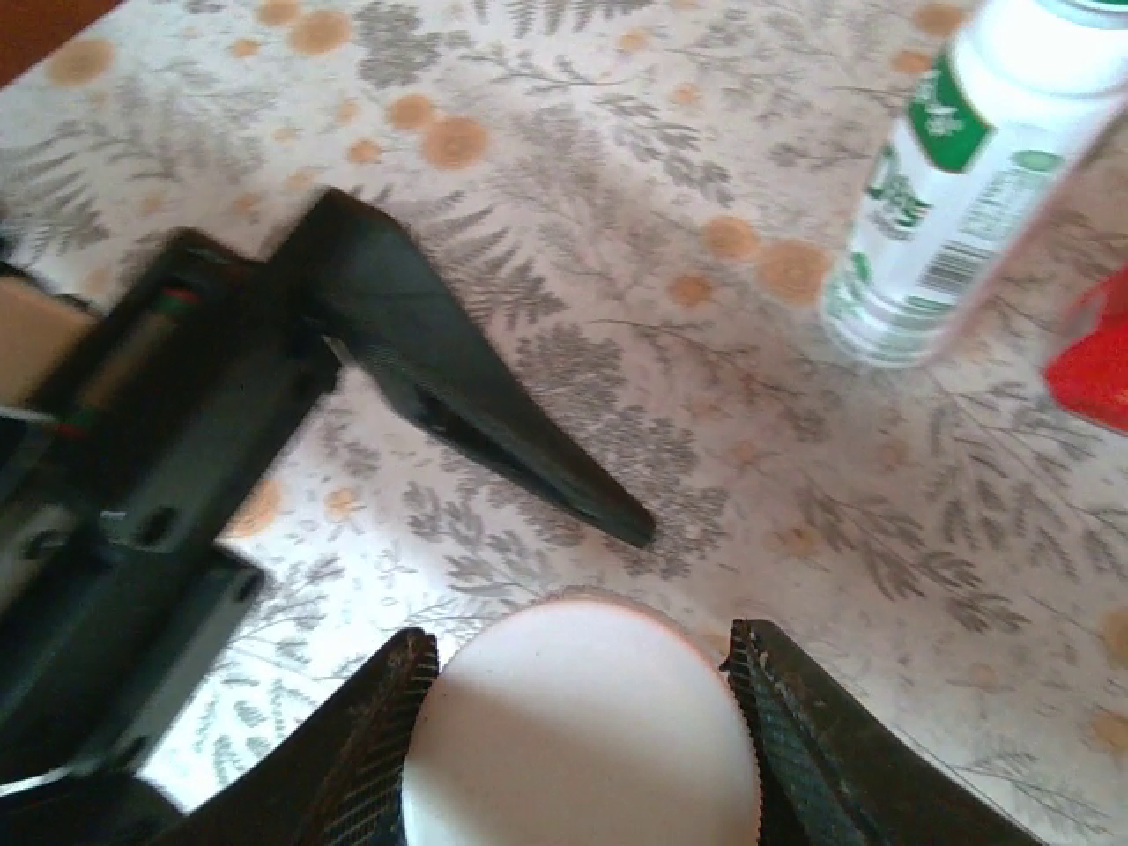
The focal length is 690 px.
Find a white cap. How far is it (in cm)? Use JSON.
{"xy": [573, 723], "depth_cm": 7.7}
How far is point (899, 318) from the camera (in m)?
0.287
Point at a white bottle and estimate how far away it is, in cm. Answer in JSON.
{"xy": [952, 175], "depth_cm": 21.8}
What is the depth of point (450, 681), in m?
0.081
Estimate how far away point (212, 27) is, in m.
0.474
